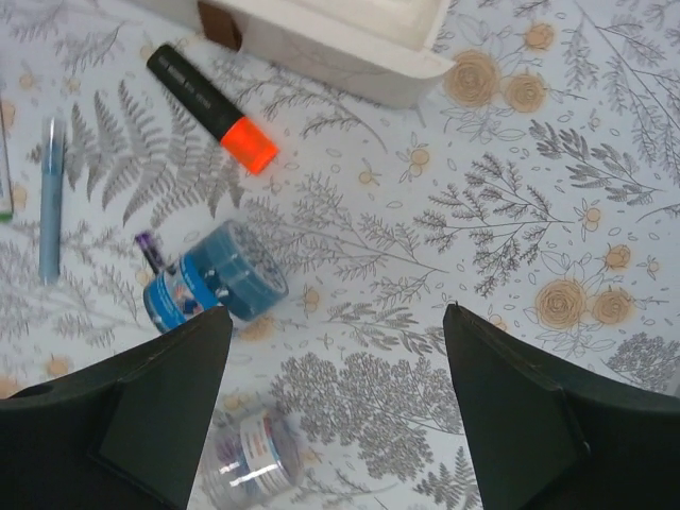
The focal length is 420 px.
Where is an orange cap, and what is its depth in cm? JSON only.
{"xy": [244, 140], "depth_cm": 28.4}
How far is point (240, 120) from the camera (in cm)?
28.3
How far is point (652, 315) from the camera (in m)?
0.32
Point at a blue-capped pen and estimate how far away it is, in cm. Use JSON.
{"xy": [55, 124], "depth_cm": 29.7}
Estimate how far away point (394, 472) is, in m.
0.34
